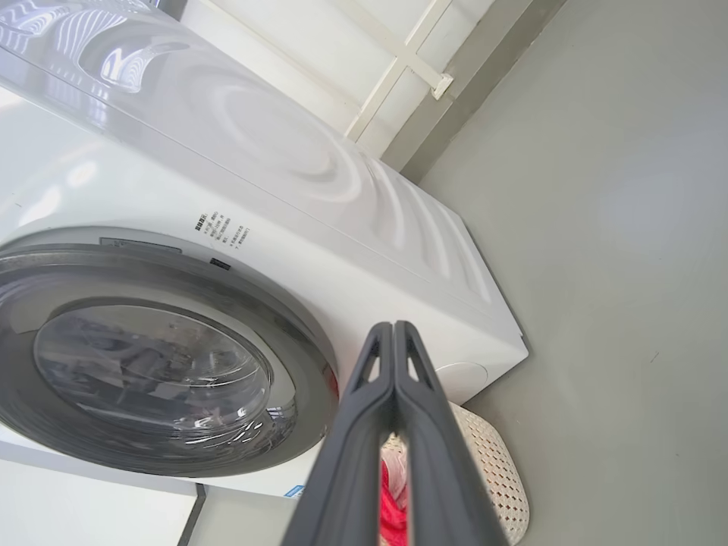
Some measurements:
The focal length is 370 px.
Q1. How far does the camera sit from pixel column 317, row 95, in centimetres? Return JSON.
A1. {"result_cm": 132.3}

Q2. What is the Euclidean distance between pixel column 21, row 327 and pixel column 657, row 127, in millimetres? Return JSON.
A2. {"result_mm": 949}

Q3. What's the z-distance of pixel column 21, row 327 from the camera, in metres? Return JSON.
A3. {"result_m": 0.420}

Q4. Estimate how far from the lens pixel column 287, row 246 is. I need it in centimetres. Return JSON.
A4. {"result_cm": 41.6}

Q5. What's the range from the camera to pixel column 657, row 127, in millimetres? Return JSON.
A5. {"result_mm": 610}

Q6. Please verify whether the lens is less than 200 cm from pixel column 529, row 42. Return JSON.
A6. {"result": true}

